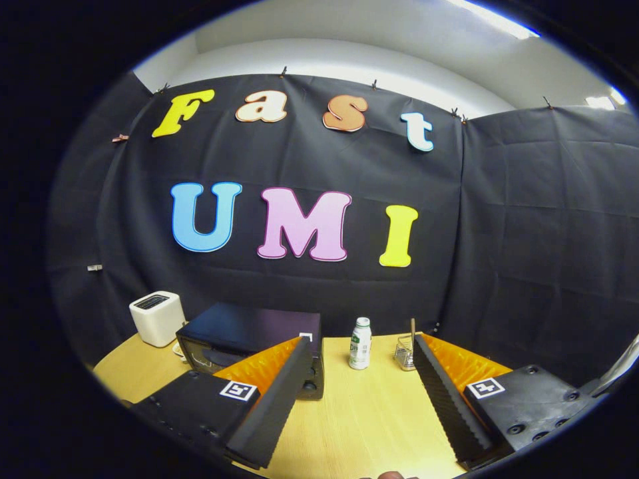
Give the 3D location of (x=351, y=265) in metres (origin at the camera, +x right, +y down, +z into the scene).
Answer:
(0.143, 0.132, 0.968)

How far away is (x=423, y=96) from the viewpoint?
1131 millimetres

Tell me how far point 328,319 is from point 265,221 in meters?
0.57

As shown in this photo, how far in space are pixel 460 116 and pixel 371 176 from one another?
103.5cm

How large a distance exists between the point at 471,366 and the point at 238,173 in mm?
1046

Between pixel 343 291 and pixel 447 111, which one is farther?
pixel 447 111

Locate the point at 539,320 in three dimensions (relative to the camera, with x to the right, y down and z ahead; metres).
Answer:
(0.896, 0.394, 0.491)

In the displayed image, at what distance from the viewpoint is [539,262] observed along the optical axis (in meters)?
0.56

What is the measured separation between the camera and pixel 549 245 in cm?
52.6

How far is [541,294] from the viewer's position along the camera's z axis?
0.52 m

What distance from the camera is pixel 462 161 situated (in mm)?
1086

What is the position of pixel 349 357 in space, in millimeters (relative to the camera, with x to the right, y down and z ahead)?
(79, 449, 622)

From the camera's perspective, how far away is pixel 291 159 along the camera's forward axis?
95.1 centimetres

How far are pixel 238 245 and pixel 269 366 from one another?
0.88m

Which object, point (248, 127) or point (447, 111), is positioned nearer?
point (248, 127)

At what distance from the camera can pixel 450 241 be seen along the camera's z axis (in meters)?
1.05

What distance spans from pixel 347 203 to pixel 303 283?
44.8cm

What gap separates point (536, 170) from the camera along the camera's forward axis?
591mm

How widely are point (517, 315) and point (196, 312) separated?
1.49m

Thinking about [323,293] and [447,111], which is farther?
[447,111]

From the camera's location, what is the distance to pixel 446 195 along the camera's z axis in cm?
106.1
